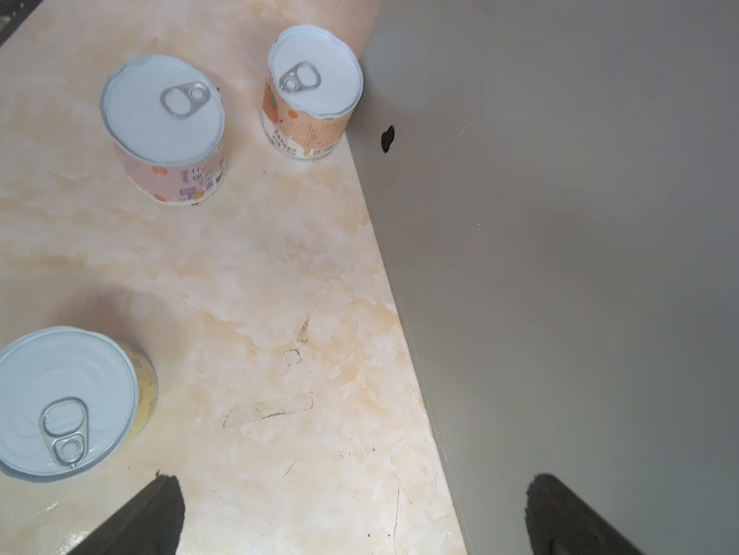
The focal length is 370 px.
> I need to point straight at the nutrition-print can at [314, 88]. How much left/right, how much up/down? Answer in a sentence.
The move is 24 millimetres left and 91 millimetres up.
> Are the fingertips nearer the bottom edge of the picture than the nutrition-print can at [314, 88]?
Yes.
